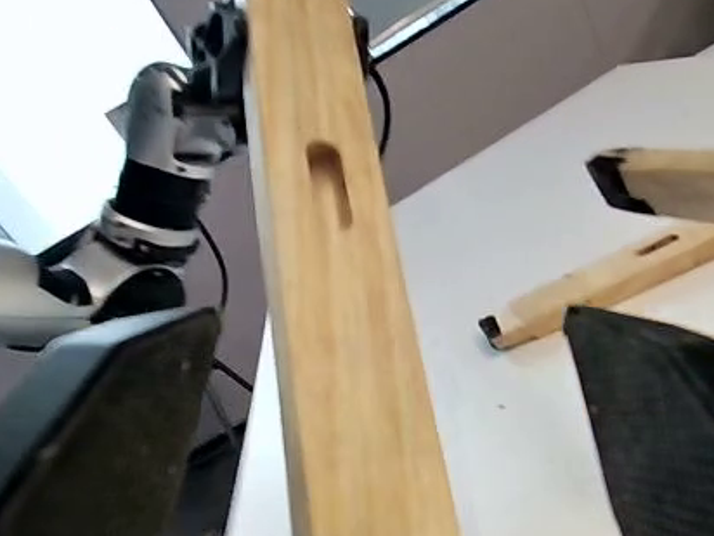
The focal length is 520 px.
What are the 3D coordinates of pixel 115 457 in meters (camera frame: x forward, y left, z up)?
(0.065, 0.030, -0.024)

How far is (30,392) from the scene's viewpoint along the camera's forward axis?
65mm

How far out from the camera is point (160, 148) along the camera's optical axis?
392mm

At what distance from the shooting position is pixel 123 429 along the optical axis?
6.7 cm

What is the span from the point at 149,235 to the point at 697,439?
41.2 cm

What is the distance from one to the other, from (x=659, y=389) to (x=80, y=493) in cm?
7.2

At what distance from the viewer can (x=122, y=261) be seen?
41.7 centimetres

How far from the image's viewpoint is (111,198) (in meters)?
0.420

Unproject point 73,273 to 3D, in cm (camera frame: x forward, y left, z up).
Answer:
(40.2, 21.2, -0.5)

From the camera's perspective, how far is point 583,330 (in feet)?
0.292

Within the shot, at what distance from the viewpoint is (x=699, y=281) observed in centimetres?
32.6

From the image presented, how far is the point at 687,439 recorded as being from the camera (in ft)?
0.201

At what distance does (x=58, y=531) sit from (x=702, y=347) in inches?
3.16

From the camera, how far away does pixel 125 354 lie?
0.070 meters

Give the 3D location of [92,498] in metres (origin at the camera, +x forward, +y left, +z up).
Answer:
(0.061, 0.031, -0.027)
